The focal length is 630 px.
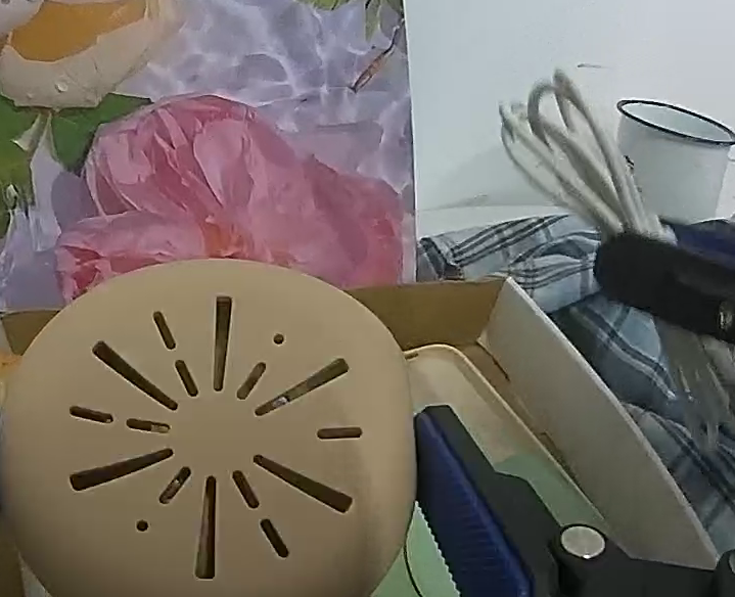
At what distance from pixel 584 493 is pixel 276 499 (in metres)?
0.185

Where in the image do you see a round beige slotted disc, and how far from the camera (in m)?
[204, 455], 0.105 m

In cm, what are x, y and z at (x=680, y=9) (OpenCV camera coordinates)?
(33.9, -27.4, 53.8)

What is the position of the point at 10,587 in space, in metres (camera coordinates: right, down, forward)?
(-0.111, 0.100, 0.169)

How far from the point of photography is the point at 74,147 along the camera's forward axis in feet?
0.846

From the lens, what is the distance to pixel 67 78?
24.8 centimetres

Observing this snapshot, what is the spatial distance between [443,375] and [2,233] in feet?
0.713

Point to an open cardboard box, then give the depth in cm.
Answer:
[598, 424], 24.4 cm

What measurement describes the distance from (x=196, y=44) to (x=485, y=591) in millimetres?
262

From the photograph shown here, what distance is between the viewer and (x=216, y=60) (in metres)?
0.275

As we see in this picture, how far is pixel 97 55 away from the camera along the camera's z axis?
0.824 feet

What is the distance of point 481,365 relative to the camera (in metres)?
0.309

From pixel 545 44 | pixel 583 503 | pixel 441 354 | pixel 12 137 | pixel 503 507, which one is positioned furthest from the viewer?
pixel 545 44

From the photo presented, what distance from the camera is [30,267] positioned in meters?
0.263

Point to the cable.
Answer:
(567,158)

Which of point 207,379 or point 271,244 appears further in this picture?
point 271,244

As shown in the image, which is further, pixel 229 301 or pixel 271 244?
pixel 271 244

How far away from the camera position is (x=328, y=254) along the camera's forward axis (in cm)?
32.3

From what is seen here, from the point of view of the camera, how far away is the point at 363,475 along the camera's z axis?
108mm

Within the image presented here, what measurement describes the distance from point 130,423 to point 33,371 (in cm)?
2.0

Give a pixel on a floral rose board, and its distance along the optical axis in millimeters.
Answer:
[118,36], 253 millimeters
